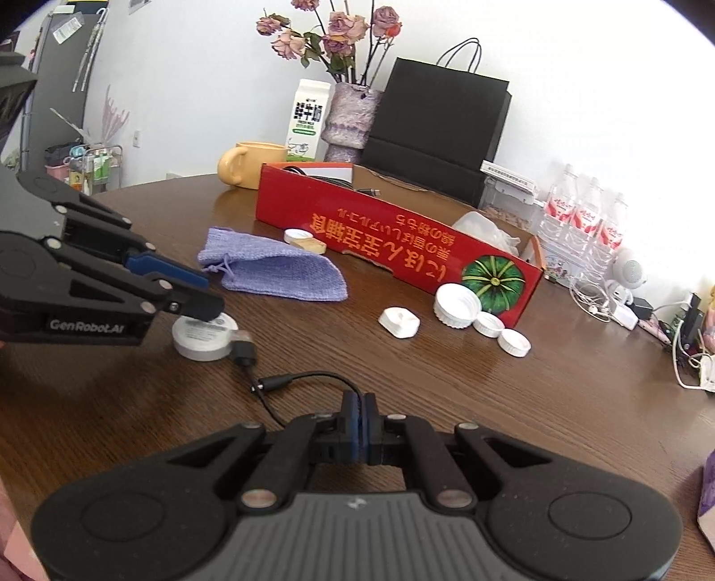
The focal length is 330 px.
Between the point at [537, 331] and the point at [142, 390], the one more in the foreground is the point at [142, 390].
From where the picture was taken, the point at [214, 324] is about 190 mm away.
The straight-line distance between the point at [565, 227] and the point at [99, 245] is 714 mm.
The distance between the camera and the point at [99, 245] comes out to 139 mm.
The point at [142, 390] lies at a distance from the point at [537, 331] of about 361 mm.
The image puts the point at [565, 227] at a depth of 557 mm.
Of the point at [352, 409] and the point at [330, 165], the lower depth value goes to the point at [352, 409].
